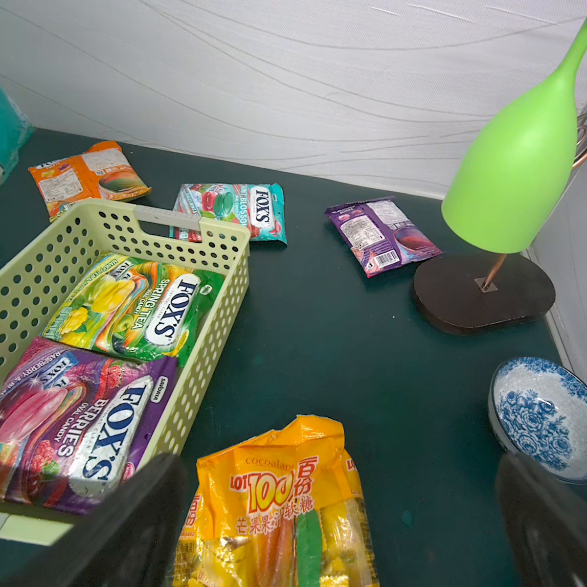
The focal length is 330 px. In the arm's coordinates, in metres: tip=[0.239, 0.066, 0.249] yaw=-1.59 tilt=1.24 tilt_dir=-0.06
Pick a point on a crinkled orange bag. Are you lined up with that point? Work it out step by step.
Crinkled orange bag: pixel (274, 529)
Going straight down, the gripper lands at: (301, 565)
Offset right in the picture ≈ -0.021 m
Offset up in the picture ≈ 0.019 m
Picture right, in the arm's axes = (cos(yaw), sin(yaw)) = (cos(-1.59), sin(-1.59)) = (-0.019, -1.000)
Picture up, in the arm's axes = (-sin(yaw), cos(yaw)) = (1.000, -0.019)
Move = offset right * picture right + offset up * picture up = -0.021 * (-0.019, -1.000) + 0.019 * (1.000, -0.019) = (0.019, 0.021) m
Target = tip + move = (0.239, 0.066) + (0.019, 0.021) = (0.258, 0.087) m
Distance to move = sqrt(0.019^2 + 0.021^2) = 0.028 m
Lined up (within 0.02 m)? 0.028 >= 0.02, so no
